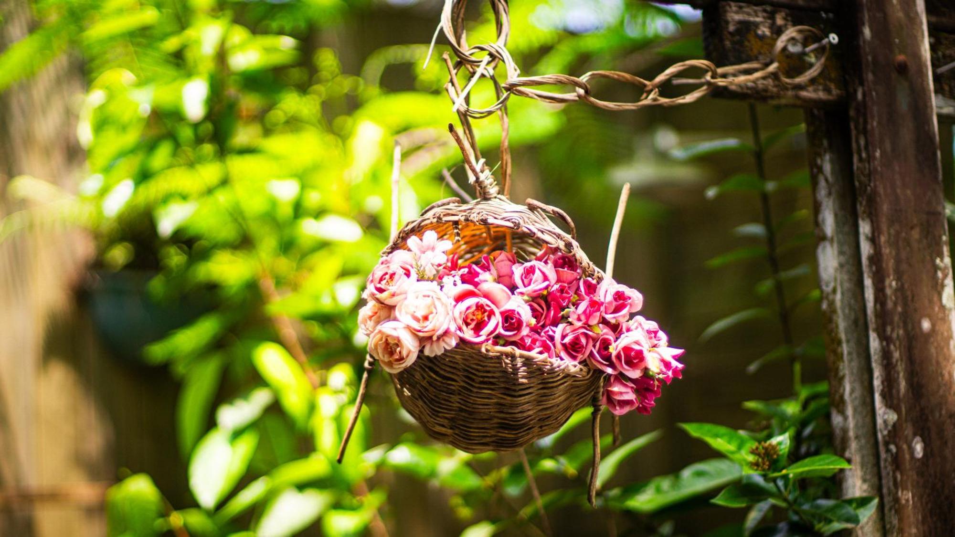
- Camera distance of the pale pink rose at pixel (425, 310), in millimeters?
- About 720 mm from the camera.
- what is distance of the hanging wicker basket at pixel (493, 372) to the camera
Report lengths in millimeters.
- 727 mm.
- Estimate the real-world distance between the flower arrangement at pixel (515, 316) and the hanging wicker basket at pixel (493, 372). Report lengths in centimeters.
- 4.4 cm
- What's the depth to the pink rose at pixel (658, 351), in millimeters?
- The camera is 767 mm from the pink rose at pixel (658, 351).
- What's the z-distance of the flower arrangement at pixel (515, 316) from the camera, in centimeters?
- 73.8 cm or so.
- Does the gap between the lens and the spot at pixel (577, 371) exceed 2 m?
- nope
